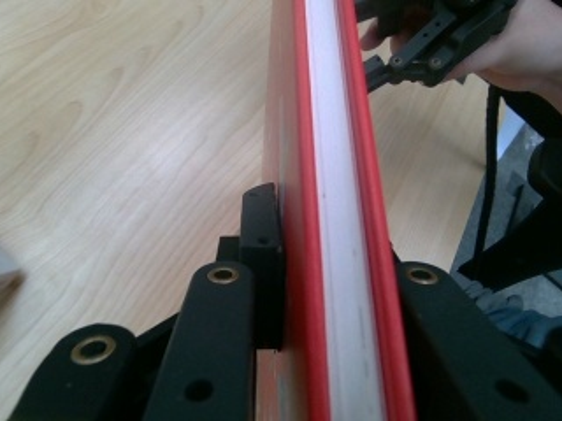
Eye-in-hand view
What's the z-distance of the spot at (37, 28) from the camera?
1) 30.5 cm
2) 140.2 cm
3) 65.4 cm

1

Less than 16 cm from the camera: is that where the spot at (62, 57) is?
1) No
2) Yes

1

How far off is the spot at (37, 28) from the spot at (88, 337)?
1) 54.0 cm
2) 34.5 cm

2

